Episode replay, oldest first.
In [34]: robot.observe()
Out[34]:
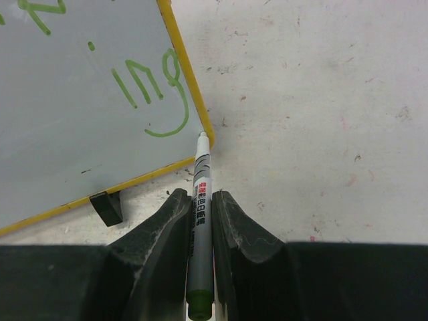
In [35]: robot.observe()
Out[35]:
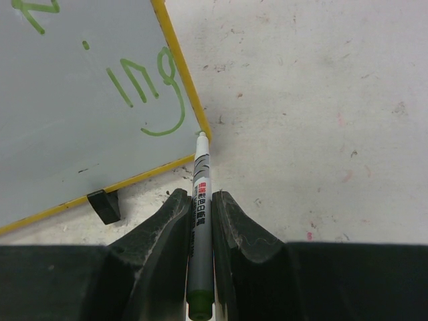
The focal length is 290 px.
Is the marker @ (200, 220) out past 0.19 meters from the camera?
No.
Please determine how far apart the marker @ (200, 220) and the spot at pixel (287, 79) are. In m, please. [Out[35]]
0.187
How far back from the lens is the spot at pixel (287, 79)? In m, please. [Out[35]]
0.261
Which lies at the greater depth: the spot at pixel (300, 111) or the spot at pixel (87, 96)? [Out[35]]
spot at pixel (300, 111)
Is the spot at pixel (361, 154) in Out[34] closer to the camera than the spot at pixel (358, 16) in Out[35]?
Yes.
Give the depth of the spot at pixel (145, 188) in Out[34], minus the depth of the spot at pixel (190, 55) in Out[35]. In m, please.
-0.043
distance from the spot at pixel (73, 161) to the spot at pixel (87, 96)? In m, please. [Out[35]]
0.054
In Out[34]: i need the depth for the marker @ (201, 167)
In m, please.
0.162
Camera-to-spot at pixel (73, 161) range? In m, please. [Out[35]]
0.199
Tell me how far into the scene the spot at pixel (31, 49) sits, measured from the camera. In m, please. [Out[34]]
0.144
